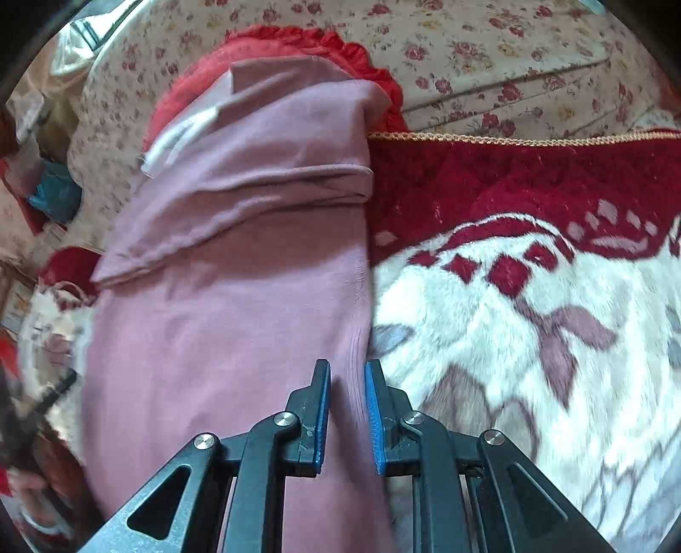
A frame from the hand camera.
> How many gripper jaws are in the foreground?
There are two gripper jaws in the foreground.
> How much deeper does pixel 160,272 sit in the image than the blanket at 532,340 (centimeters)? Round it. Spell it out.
Eleven centimetres.
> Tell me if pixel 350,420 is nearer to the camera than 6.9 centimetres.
Nope.
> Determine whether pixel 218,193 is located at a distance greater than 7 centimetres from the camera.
Yep.
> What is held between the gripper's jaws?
The jaws are open and don't appear to be gripping anything, though they are over the edge of a mauve cloth.
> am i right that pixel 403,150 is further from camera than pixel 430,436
Yep.
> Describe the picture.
A two-jawed gripper reaches over a partly folded mauve cloth lying on a plush red and white patterned blanket, with floral fabric behind it.
